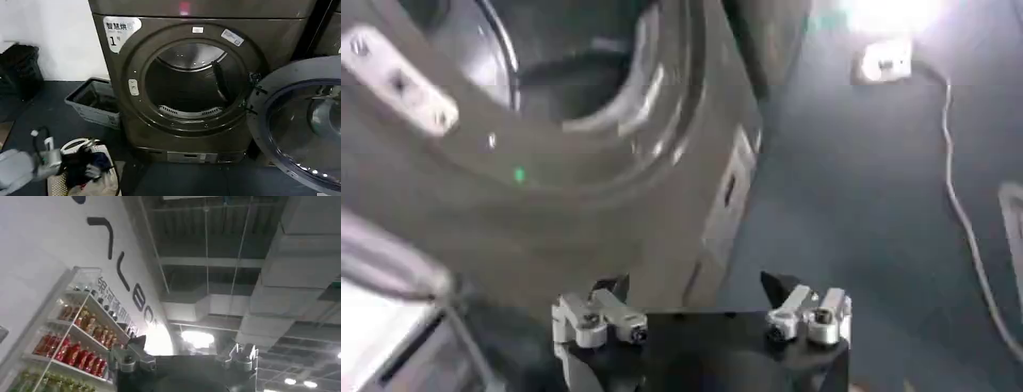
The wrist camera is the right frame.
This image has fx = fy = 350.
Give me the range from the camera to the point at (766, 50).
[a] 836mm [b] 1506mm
a
